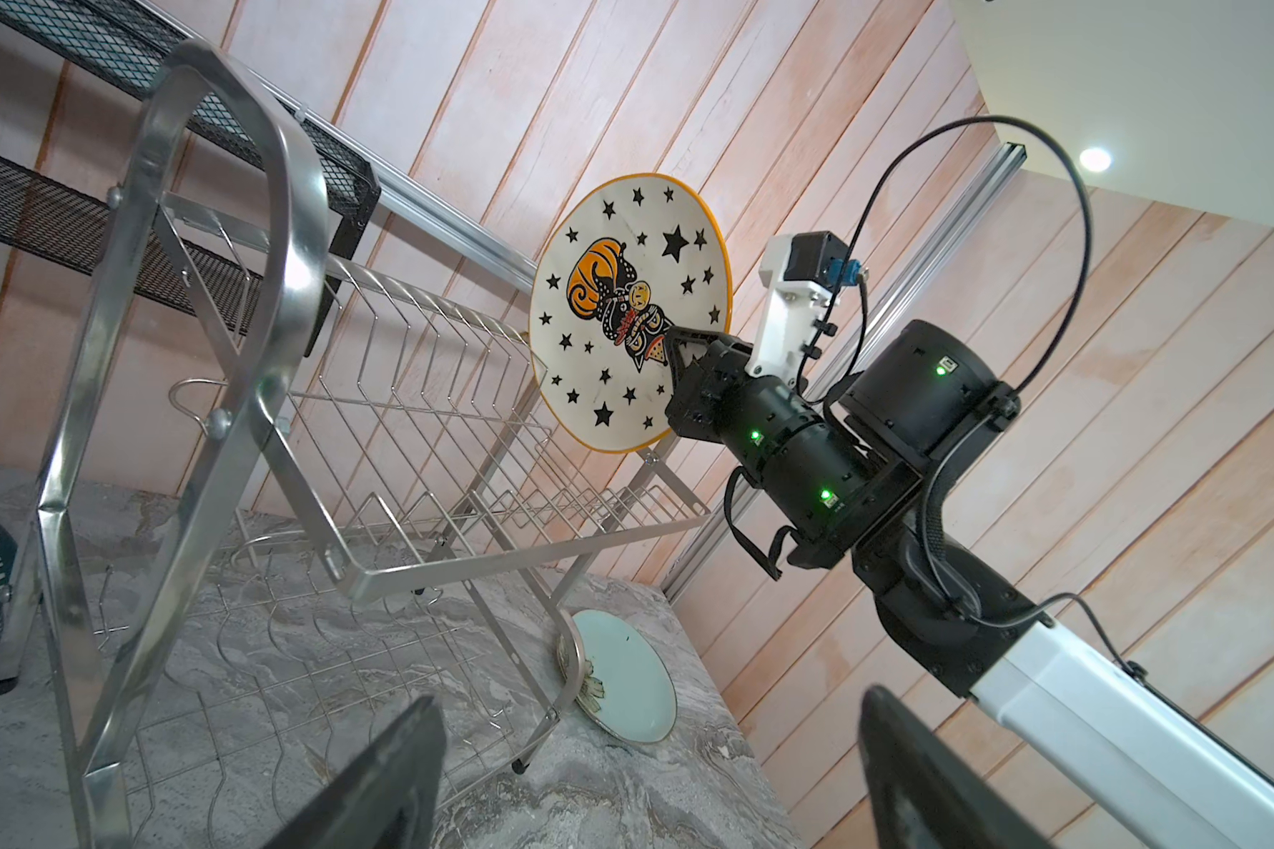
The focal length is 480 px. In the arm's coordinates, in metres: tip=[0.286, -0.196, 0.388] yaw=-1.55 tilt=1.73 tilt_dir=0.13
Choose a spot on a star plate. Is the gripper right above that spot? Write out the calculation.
Star plate: at (625, 311)
Spot straight below the gripper: below the picture
Offset right in the picture ≈ -0.053 m
Offset up in the picture ≈ 0.336 m
Picture right, in the arm's axes = (cos(yaw), sin(yaw)) = (cos(-1.55), sin(-1.55)) = (0.021, -1.000)
Picture up, in the arm's axes = (-sin(yaw), cos(yaw)) = (1.000, 0.021)
Move = offset right × picture right + offset up × picture up = -0.053 × (0.021, -1.000) + 0.336 × (1.000, 0.021) = (0.335, 0.060) m
Goal = tip + move = (0.286, -0.196) + (0.335, 0.060) = (0.621, -0.136) m
Length of the move = √(0.335² + 0.060²) = 0.340 m
Lined up (within 0.02 m)? 0.340 ≥ 0.02, so no
